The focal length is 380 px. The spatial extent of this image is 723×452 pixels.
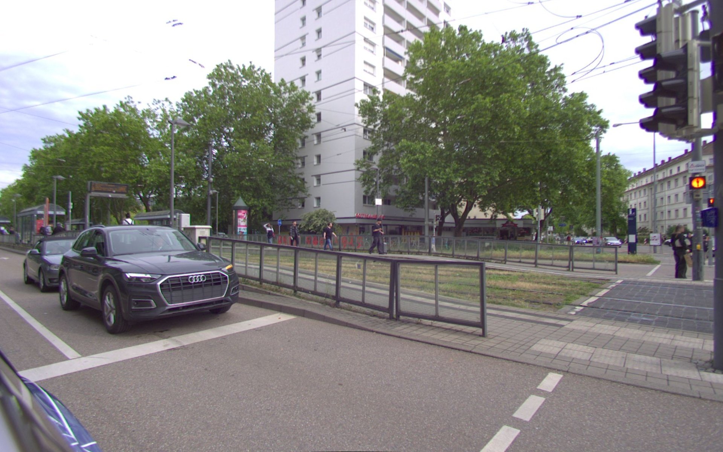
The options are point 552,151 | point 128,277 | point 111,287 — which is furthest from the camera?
point 552,151

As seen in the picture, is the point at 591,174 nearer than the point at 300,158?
Yes

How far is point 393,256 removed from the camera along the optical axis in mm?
19355

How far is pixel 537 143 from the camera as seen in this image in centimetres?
3230

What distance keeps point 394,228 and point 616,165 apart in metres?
31.1

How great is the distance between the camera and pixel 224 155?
4439cm

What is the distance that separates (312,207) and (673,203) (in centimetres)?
7487

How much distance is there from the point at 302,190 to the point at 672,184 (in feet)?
251

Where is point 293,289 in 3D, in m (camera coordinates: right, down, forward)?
(-1.45, 1.46, 8.69)

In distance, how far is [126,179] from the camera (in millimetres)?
47821

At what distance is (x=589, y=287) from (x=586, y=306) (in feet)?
10.0

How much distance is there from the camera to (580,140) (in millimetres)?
30967

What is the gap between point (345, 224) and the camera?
1726 inches

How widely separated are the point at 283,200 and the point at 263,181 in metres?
4.71

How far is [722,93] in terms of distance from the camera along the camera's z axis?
11.5ft

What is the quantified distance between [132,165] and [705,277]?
6166 centimetres

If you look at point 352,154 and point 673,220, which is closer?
point 352,154

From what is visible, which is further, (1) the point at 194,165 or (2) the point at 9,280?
(1) the point at 194,165

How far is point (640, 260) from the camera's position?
64.0 ft

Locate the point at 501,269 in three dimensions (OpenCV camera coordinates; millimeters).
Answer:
(5671, 1711, 14624)

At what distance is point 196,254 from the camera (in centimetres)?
721

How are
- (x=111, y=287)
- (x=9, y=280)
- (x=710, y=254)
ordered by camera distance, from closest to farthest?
(x=111, y=287)
(x=9, y=280)
(x=710, y=254)

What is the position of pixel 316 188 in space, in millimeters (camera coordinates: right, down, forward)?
(-5276, -4729, 50627)
